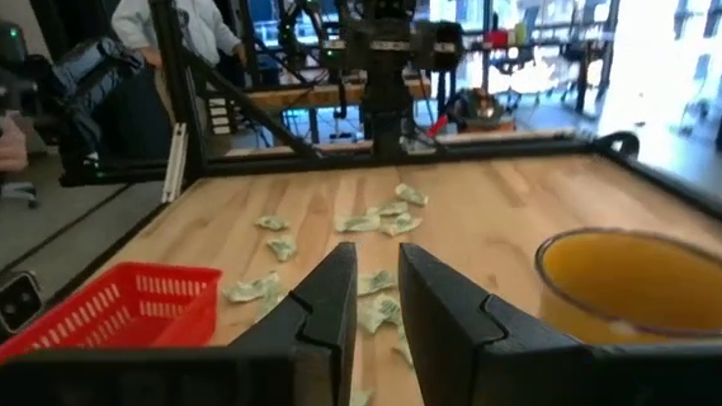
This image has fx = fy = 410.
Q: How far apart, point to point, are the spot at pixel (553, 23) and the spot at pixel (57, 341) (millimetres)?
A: 4276
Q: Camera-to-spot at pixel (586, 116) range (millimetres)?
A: 3373
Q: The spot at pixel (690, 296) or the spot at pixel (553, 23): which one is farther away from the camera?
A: spot at pixel (553, 23)
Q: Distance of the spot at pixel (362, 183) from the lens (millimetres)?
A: 682
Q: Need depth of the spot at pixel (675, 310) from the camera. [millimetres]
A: 259
